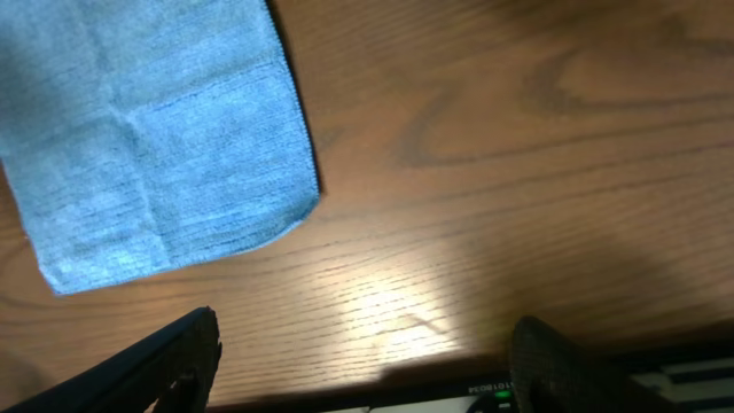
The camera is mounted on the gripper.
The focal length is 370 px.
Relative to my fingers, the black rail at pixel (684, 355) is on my right.
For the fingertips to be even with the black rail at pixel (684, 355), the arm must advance ten centimetres.
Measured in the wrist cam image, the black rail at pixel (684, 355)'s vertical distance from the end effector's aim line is eleven centimetres down.
